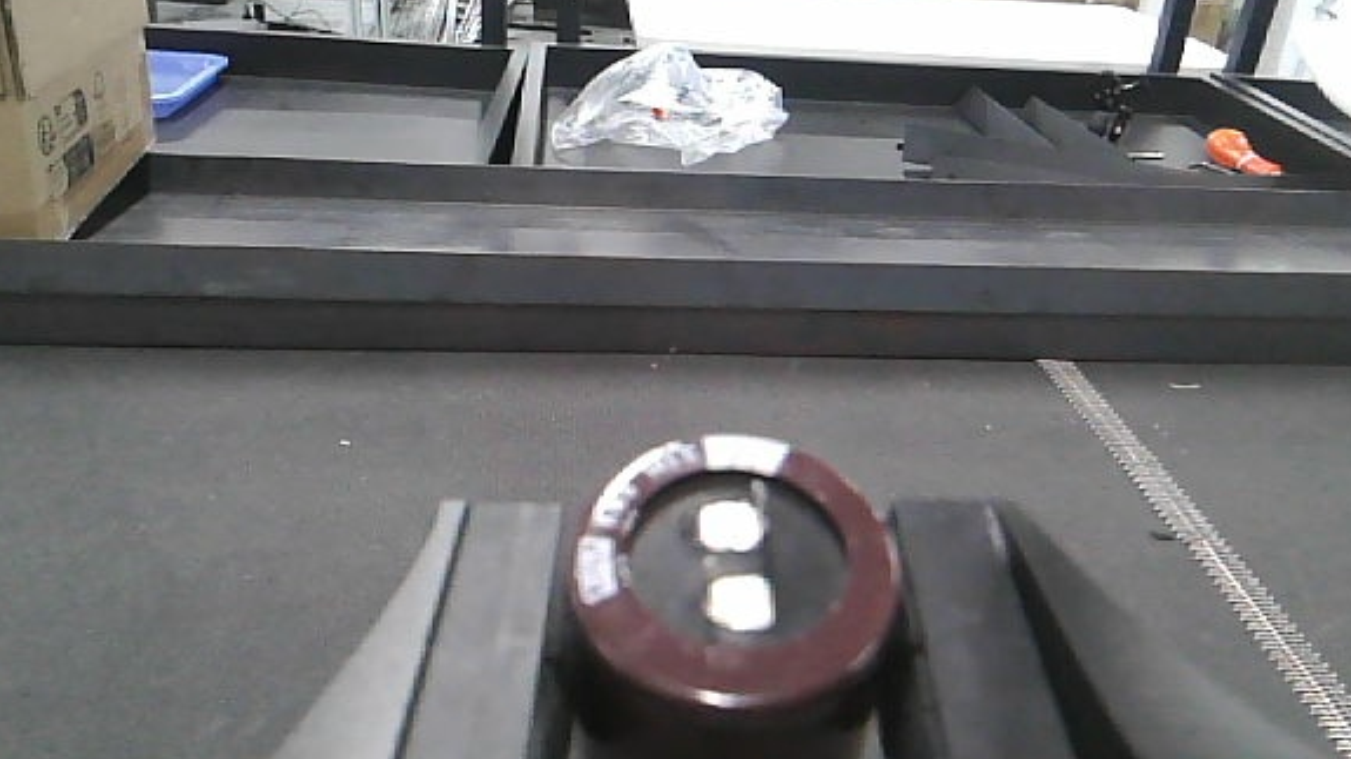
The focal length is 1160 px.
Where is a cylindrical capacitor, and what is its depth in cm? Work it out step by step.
Location: (734, 588)
Edges: (581, 653), (879, 653)
Size in the image = 879 − 581 = 298 px
Actual size ≈ 2.3 cm
Depth = focal length × actual size / size in the image = 1160 × 2.3 / 298 = 9.0 cm
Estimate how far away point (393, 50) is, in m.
1.687
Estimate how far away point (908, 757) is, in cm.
8.9
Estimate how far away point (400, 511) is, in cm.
63.7
